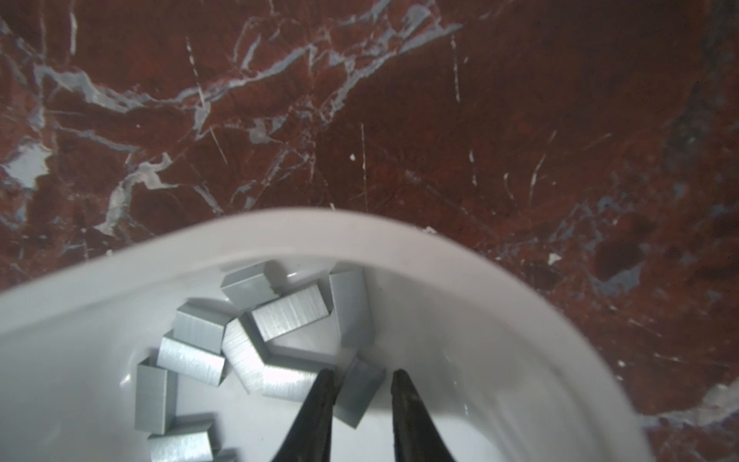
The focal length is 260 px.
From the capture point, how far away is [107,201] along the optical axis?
0.343 ft

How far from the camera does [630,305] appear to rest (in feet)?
0.316

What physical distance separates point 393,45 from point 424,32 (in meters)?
0.011

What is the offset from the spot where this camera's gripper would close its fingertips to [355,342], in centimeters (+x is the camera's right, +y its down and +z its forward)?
(-0.1, -1.1, 0.6)

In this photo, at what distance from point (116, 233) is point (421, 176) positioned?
123 mm

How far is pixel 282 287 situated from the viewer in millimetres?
103

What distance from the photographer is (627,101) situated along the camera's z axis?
89 mm

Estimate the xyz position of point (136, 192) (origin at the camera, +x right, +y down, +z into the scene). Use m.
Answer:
(-0.089, -0.015, 0.103)

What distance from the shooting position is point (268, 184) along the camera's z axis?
0.100 m

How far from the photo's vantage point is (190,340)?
0.100 meters

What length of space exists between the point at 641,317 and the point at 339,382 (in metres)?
0.116

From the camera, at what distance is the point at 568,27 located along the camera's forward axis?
0.288 feet

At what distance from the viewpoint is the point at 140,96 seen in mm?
99

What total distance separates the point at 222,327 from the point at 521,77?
137 mm

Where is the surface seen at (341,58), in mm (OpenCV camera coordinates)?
(-6, -59, 93)

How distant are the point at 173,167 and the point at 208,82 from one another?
0.109 feet

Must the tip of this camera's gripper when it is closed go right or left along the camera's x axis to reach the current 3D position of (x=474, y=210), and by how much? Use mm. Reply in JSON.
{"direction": "right", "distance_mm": 43}

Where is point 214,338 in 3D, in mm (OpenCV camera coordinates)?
(-55, 38, 99)

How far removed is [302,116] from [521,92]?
7.8 cm

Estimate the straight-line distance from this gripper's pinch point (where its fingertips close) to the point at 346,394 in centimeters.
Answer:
1.0

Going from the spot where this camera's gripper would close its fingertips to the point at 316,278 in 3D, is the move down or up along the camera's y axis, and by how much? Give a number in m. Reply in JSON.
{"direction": "up", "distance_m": 0.033}

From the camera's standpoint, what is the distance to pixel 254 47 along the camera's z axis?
95 mm
